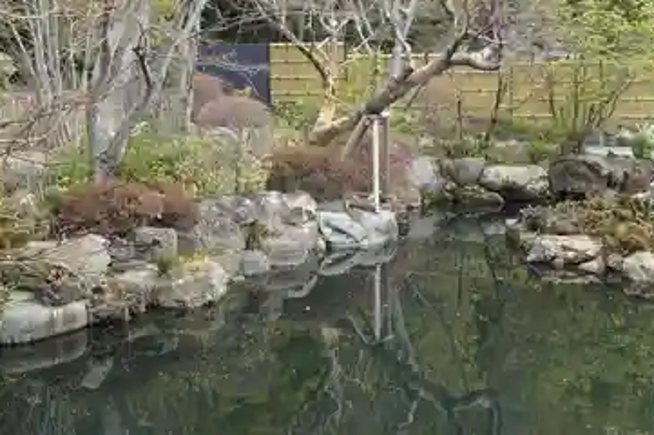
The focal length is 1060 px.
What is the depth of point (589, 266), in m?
10.703
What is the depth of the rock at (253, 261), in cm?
1082.0
